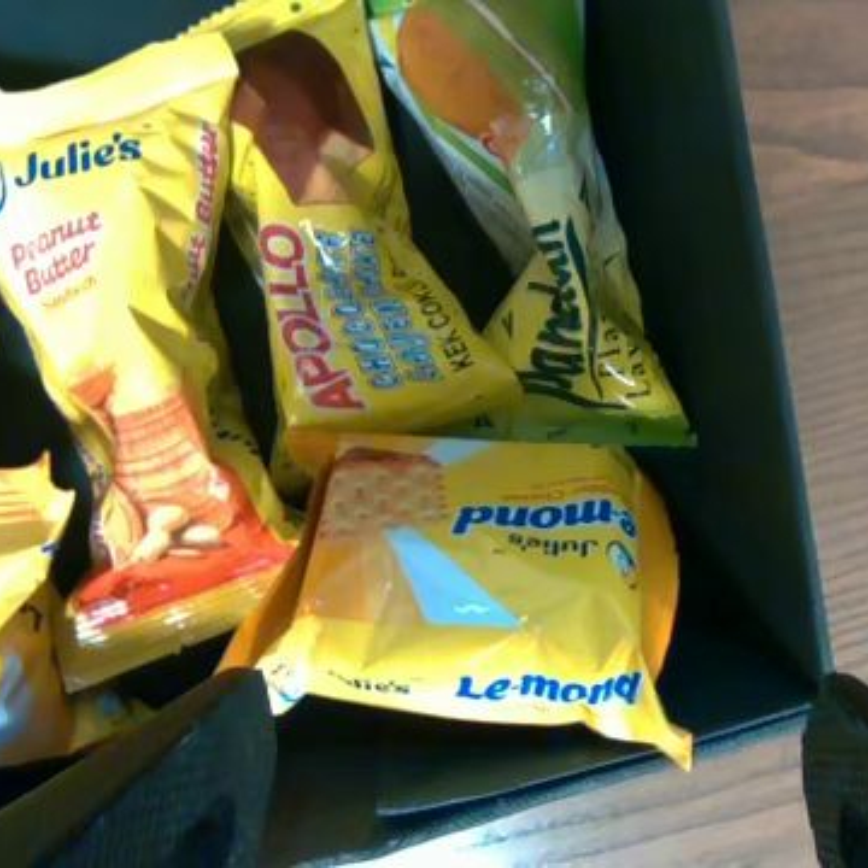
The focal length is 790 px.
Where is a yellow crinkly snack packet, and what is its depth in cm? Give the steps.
Pixel: (85, 160)
Edge pixels: (64, 83), (226, 627)
Apparent size = sqrt((226 - 64)^2 + (627 - 83)^2) = 568 px
True size ≈ 10.9 cm
Distance from the camera = focal length * true size / apparent size = 790 * 10.9 / 568 = 15.2 cm
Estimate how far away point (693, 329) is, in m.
0.154
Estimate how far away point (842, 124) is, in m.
0.218
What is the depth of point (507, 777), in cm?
12.3
